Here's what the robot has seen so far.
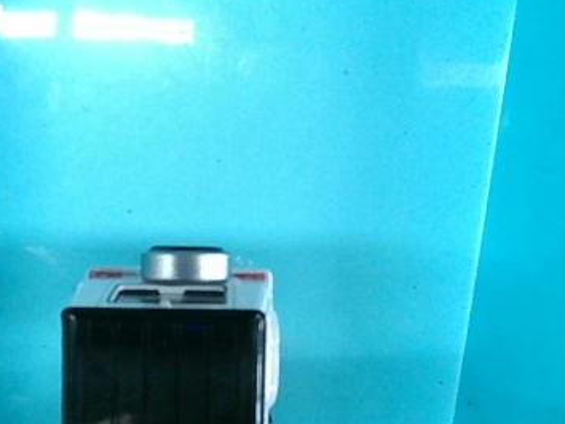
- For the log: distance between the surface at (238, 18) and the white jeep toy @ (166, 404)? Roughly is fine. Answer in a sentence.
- The 3D distance between the surface at (238, 18) and the white jeep toy @ (166, 404) comes to 7 inches.
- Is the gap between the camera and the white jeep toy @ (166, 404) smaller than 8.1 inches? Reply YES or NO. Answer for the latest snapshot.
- YES
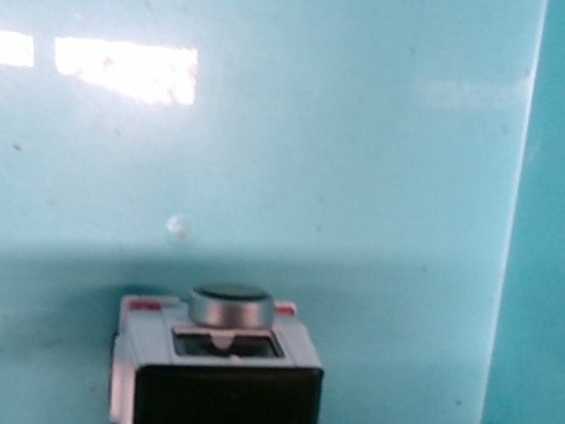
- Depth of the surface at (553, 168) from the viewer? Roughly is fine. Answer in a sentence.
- The surface at (553, 168) sits 8 inches from the camera.
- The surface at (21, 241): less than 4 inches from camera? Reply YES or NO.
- NO
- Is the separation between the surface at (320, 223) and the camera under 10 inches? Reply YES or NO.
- YES
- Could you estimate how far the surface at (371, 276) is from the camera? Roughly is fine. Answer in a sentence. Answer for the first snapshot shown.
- From where the picture was taken, the surface at (371, 276) is about 11 inches away.
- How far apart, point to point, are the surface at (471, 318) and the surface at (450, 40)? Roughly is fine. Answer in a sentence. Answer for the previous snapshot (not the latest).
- Between the surface at (471, 318) and the surface at (450, 40), the distance is 5 inches.
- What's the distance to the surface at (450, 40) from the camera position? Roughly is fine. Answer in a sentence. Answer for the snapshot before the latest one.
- The camera sees the surface at (450, 40) at a depth of 11 inches.
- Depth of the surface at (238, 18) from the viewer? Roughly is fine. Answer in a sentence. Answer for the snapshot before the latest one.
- From the lens, the surface at (238, 18) is about 10 inches away.
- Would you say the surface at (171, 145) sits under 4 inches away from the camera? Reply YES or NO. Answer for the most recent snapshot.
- NO
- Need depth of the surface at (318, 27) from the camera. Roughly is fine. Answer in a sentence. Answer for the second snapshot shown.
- The distance from the camera to the surface at (318, 27) is 8 inches.
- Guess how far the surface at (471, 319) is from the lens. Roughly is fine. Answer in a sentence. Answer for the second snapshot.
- In camera coordinates, the surface at (471, 319) has a depth of 8 inches.
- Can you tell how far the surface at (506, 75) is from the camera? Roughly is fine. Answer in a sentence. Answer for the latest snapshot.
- The surface at (506, 75) lies at roughly 8 inches from the camera.
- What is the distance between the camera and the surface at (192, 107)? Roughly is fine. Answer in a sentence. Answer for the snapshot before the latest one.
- The surface at (192, 107) appears at a camera distance of 10 inches.
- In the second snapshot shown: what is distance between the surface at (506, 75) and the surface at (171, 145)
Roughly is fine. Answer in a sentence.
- Measured in 3D, the distance from the surface at (506, 75) to the surface at (171, 145) is 4 inches.
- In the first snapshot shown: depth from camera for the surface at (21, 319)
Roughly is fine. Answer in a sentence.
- The distance between the lens and the surface at (21, 319) is 9 inches.
